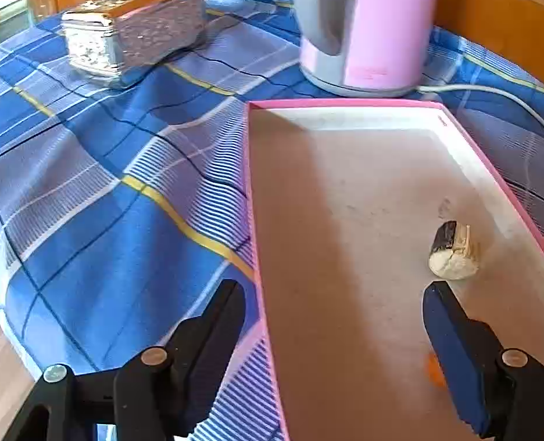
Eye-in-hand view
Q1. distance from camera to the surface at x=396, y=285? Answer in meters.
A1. Somewhere near 0.207m.

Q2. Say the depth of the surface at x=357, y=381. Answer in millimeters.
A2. I'd say 168mm.

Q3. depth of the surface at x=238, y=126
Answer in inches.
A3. Maybe 12.4in.

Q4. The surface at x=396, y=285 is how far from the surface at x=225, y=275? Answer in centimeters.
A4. Best guess: 10.3cm.

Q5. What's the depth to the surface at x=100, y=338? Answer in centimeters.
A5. The surface at x=100, y=338 sits about 18.4cm away.

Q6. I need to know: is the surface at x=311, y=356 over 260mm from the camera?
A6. no

